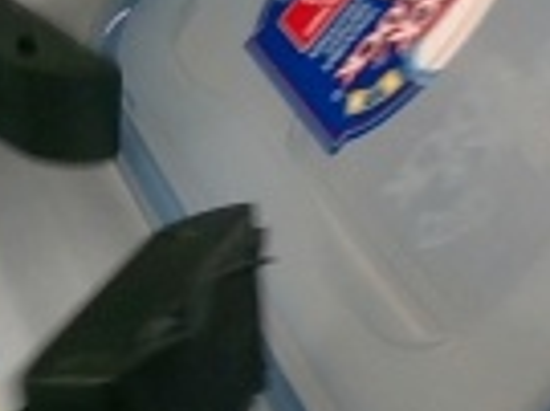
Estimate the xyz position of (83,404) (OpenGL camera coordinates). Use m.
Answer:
(-0.014, -0.015, -0.072)

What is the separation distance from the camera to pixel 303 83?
0.396ft

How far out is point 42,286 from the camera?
234mm

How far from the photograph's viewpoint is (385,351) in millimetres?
98

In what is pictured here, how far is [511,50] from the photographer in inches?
3.97

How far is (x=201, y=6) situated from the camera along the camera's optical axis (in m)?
0.143

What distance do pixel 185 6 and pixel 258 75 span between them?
2.6cm

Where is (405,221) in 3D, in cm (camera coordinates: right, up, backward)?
(1.5, -0.2, -10.2)

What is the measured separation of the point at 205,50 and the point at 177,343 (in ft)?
0.225

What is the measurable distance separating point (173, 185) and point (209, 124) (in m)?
0.010

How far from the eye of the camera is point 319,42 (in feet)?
0.398

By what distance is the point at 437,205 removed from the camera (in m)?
0.100

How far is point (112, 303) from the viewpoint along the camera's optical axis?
0.085 m

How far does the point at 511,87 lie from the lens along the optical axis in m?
0.099

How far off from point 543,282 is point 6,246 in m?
0.187

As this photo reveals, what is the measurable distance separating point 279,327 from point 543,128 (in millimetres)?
36

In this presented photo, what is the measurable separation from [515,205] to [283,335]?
2.9 cm

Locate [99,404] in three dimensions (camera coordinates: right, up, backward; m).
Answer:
(-0.013, -0.015, -0.072)
